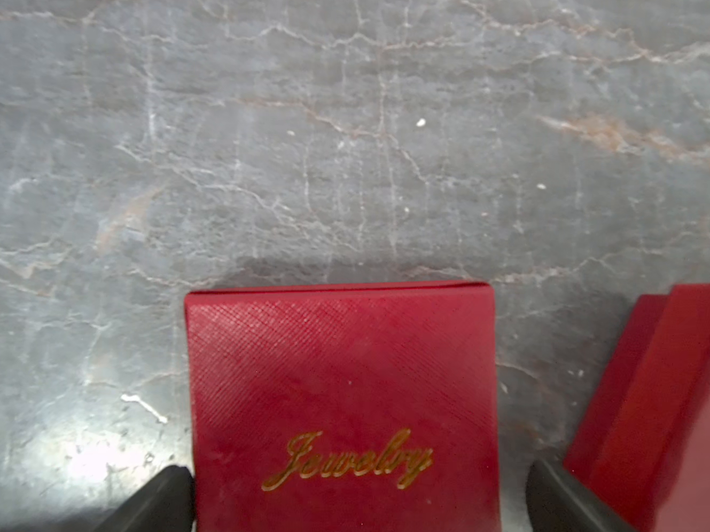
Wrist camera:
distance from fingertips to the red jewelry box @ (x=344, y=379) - 3 centimeters
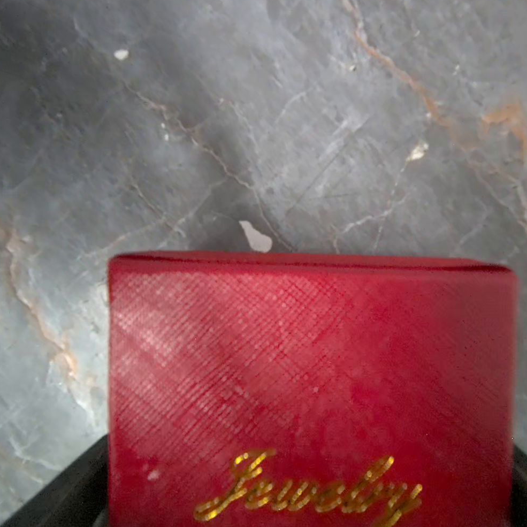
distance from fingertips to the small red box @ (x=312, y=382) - 3 centimeters
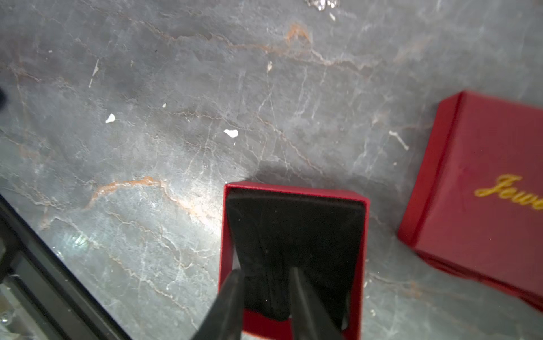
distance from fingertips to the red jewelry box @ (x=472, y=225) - 11 centimeters
